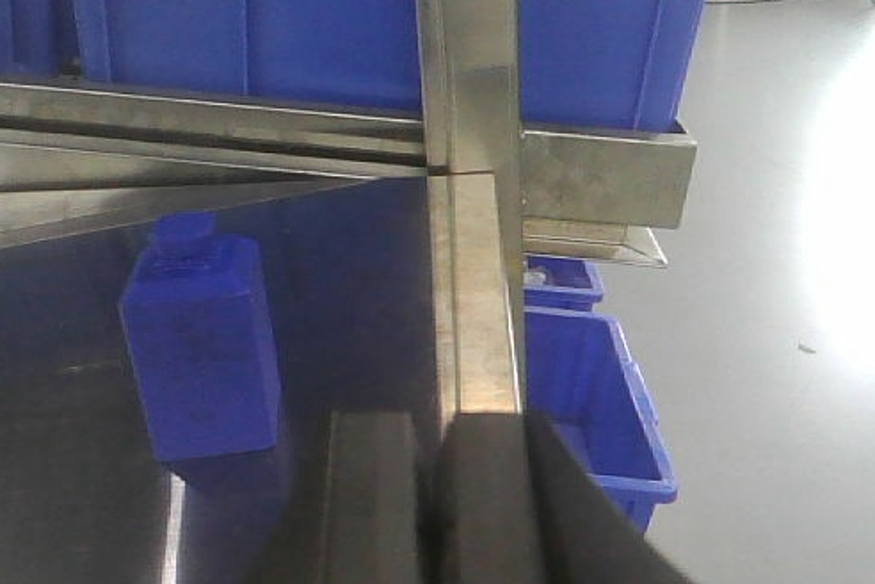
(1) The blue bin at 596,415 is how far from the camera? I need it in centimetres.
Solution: about 123.2 centimetres
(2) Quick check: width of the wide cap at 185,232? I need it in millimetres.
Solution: about 21 millimetres
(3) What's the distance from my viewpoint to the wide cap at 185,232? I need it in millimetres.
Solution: about 327 millimetres
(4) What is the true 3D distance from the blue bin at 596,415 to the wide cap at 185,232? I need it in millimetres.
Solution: about 993 millimetres
